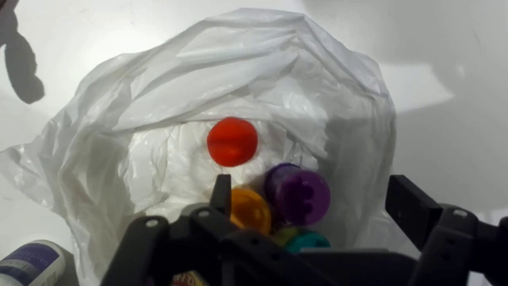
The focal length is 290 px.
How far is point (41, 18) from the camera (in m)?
0.251
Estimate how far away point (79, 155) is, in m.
0.229
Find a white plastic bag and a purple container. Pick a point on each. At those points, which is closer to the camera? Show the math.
White plastic bag: pixel (115, 165), depth ~ 26.5 cm
Purple container: pixel (297, 190), depth ~ 23.5 cm
Depths: 23.5 < 26.5
Closer to the camera: purple container
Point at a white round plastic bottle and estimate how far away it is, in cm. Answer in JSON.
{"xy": [32, 267], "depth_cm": 24.0}
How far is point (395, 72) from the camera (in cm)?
29.3
